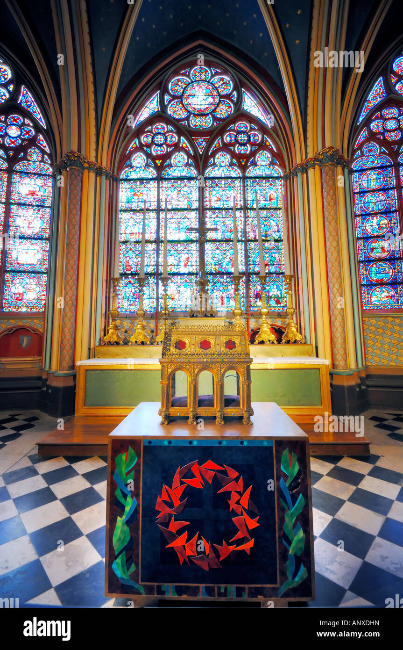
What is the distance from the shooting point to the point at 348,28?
551cm

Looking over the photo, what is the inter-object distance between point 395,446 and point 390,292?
3987 mm

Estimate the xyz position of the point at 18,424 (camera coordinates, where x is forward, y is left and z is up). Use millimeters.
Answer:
(4660, 3230, -1751)

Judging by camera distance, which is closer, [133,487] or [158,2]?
[133,487]

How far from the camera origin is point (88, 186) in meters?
5.68

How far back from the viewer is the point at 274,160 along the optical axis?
713 cm

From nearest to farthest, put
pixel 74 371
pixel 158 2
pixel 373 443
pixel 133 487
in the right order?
pixel 133 487, pixel 373 443, pixel 74 371, pixel 158 2

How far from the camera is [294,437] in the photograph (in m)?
1.47

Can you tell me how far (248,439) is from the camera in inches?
58.6

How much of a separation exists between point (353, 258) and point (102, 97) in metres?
6.68

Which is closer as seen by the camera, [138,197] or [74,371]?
[74,371]

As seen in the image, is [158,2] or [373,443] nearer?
[373,443]

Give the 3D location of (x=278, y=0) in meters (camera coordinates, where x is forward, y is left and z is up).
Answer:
(5.64, -1.64, 6.92)

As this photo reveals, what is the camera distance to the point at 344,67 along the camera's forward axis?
221 inches

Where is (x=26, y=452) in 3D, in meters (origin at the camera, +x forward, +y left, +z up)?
(3.46, 2.30, -1.67)

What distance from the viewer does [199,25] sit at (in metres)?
6.91

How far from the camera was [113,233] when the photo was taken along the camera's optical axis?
6.77 m

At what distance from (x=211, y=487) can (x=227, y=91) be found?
9411 millimetres

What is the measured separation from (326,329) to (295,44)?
20.6 feet

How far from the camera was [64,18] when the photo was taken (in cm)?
498

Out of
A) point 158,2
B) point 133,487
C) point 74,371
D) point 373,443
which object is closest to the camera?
point 133,487

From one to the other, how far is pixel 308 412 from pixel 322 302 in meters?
2.41

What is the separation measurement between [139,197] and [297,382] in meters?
6.15
